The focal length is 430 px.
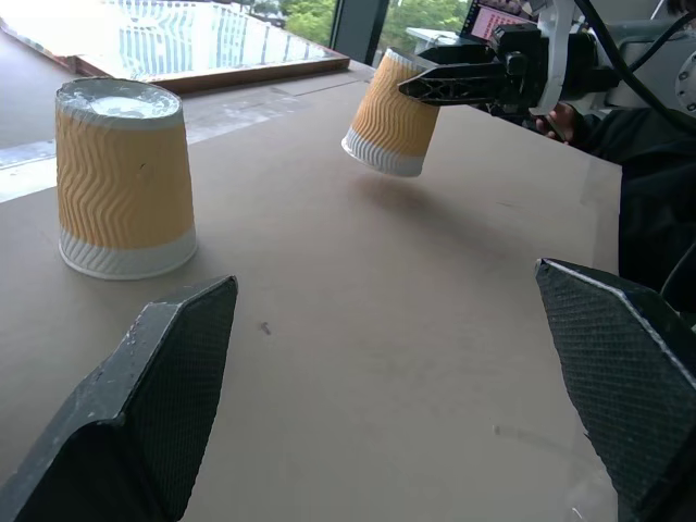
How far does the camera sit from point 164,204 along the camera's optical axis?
0.704 feet

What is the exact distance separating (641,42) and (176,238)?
13.17 inches

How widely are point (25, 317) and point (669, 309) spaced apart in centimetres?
23.5

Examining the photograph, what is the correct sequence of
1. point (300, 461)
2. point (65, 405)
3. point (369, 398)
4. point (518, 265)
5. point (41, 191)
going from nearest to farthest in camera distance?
1. point (65, 405)
2. point (300, 461)
3. point (369, 398)
4. point (41, 191)
5. point (518, 265)

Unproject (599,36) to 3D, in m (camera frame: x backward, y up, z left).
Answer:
(-0.294, 0.157, -0.174)

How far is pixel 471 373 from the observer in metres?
0.23

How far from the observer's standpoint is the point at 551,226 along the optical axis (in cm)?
39.8

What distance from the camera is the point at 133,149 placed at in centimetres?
19.3

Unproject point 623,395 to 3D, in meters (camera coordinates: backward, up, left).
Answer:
(-0.069, -0.021, -0.044)

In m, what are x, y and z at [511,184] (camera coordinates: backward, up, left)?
(-0.458, 0.084, -0.174)

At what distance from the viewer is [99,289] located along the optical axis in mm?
216

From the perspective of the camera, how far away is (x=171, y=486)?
6.7 centimetres

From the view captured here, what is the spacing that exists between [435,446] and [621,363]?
0.448 ft

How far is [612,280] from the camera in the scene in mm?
77

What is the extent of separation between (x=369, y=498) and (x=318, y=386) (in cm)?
5.4

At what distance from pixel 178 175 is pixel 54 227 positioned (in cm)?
9.1

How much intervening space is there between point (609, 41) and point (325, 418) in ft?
1.00

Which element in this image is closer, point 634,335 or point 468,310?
point 634,335

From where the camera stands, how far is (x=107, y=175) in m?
0.20

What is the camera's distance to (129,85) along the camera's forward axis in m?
0.22

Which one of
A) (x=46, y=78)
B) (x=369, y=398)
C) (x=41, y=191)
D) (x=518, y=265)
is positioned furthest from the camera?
(x=46, y=78)

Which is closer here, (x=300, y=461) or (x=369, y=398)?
(x=300, y=461)

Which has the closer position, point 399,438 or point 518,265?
point 399,438
